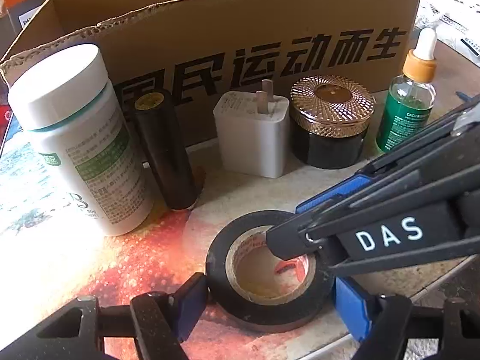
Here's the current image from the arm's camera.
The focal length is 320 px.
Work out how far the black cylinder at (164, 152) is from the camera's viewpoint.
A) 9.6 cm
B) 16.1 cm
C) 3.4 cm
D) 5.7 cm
B) 16.1 cm
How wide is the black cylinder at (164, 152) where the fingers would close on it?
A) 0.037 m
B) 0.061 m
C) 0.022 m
C) 0.022 m
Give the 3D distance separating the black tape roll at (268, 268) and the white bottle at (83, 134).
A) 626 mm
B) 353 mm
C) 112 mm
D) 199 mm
C) 112 mm
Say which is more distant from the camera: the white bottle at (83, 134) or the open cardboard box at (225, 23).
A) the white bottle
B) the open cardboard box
B) the open cardboard box
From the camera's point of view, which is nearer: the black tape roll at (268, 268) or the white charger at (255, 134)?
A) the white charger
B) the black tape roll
B) the black tape roll
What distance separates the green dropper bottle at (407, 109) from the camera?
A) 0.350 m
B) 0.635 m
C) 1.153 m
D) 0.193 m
D) 0.193 m
